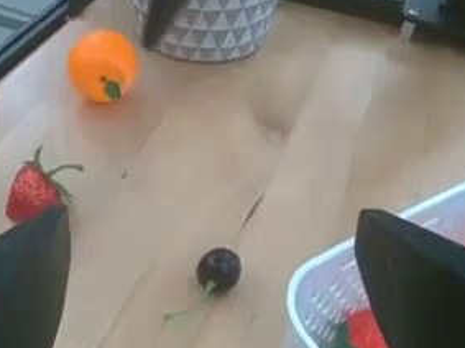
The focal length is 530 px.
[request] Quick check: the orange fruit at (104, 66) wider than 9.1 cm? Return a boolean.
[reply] false
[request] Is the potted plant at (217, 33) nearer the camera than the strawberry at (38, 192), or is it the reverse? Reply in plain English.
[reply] Of the potted plant at (217, 33) and the strawberry at (38, 192), nearest the camera position is the strawberry.
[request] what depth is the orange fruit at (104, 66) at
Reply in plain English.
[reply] The orange fruit at (104, 66) sits 39 cm from the camera.
